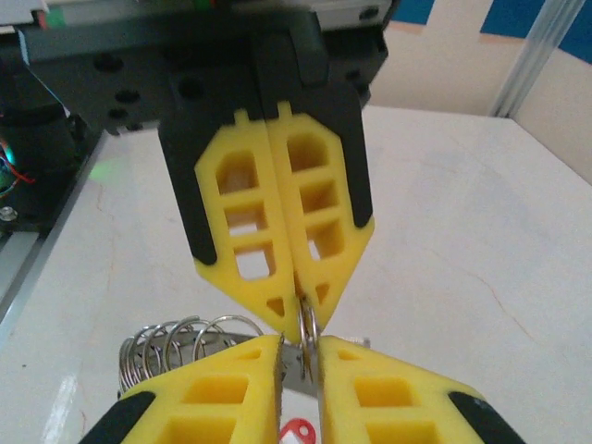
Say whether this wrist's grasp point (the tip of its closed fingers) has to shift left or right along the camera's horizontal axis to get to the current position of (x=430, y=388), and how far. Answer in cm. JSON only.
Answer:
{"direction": "right", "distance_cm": 2.4}

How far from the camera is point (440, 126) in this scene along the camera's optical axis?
0.639 meters

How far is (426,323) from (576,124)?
53.4 cm

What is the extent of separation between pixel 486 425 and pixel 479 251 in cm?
38.7

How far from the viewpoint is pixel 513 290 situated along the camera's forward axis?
1.192 feet

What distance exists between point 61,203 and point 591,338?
520mm

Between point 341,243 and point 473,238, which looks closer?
point 341,243

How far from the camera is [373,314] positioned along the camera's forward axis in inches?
12.50

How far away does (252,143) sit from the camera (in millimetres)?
92

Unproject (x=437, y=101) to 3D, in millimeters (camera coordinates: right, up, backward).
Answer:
(290, 245, -735)

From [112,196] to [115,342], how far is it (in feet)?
0.571

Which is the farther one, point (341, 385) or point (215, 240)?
point (215, 240)

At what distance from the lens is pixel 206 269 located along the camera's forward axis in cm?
9.4

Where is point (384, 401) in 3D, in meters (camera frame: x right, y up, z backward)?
(0.018, -0.036, -0.072)

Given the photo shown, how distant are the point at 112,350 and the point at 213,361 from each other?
0.225 meters

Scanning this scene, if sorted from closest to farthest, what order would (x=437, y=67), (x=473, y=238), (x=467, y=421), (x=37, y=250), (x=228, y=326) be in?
(x=467, y=421) < (x=228, y=326) < (x=37, y=250) < (x=473, y=238) < (x=437, y=67)

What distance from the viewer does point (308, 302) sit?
101 millimetres

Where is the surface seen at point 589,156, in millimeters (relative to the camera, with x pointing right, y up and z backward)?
(484, 107, -589)

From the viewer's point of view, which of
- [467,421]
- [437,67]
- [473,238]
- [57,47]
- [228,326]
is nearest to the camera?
[467,421]

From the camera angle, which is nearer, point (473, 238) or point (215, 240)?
point (215, 240)

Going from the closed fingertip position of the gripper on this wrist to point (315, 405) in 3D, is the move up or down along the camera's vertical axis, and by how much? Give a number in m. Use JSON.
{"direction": "down", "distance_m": 0.094}

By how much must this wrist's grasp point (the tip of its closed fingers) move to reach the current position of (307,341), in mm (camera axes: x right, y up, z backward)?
(2, 1, -5)

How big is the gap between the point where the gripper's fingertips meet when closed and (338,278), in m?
0.023

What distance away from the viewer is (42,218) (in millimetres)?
334

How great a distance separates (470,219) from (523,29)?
459mm

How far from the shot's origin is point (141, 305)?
0.289 m

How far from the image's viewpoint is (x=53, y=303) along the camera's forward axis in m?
0.279
